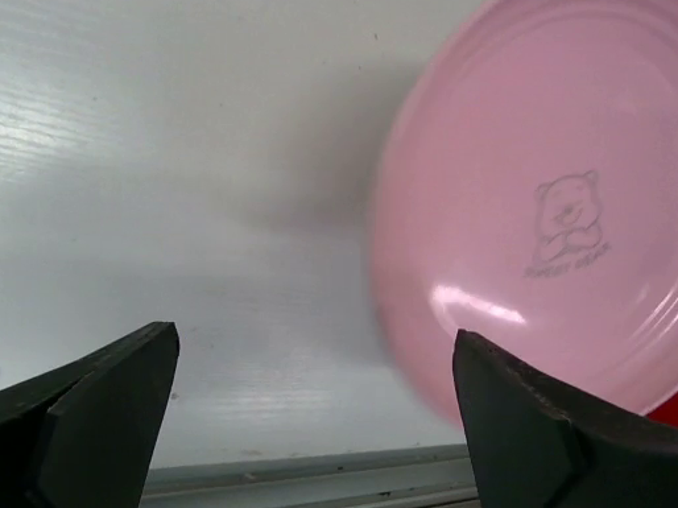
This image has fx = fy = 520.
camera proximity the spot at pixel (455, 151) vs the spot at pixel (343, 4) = spot at pixel (455, 151)
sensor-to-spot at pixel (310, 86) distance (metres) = 0.310
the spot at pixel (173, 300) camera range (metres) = 0.287
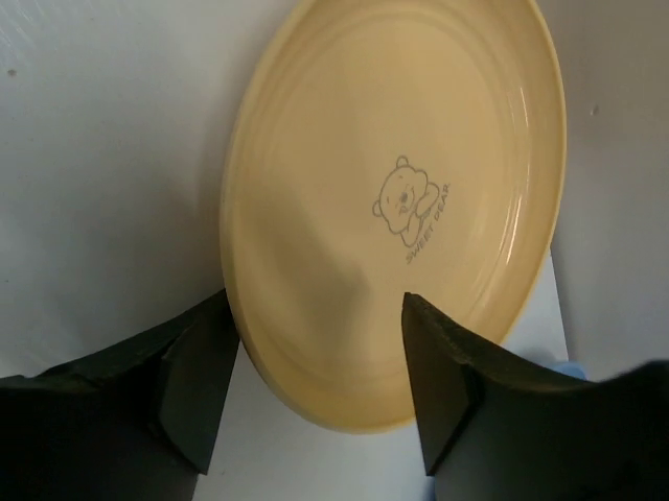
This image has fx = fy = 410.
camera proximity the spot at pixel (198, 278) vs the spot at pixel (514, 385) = spot at pixel (514, 385)
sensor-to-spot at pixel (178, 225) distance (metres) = 0.132
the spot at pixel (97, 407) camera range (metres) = 0.063
